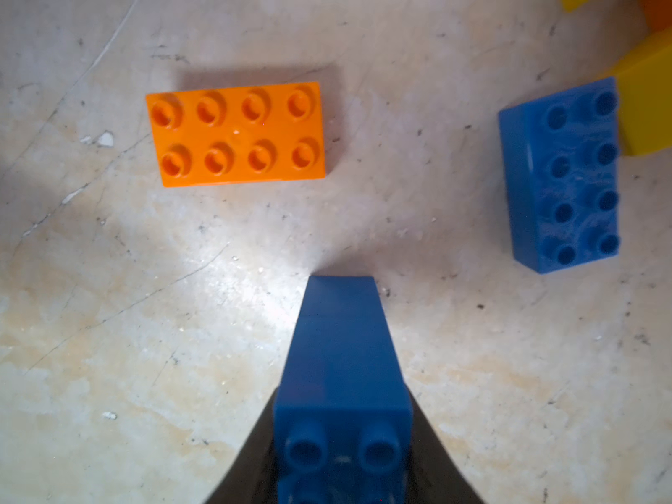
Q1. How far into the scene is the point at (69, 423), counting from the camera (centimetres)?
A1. 17cm

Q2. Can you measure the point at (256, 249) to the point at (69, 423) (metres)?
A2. 0.15m

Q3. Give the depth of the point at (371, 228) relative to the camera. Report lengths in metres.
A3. 0.14m

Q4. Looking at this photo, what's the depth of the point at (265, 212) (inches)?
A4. 5in

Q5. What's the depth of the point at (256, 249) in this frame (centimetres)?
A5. 14cm

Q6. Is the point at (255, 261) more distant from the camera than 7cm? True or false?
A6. true

